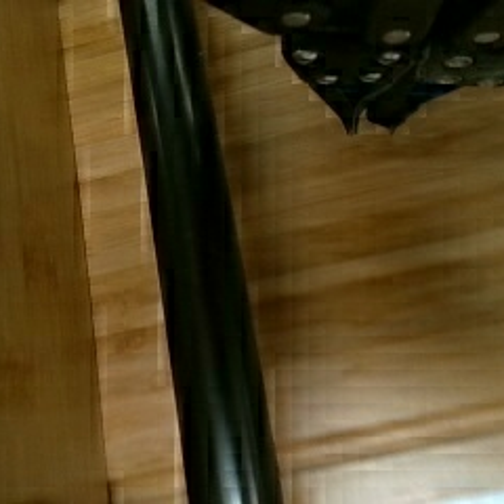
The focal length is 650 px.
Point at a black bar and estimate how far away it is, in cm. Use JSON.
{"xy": [232, 471], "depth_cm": 14.5}
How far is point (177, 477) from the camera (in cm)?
20.7
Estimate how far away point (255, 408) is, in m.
0.152
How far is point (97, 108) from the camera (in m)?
0.250
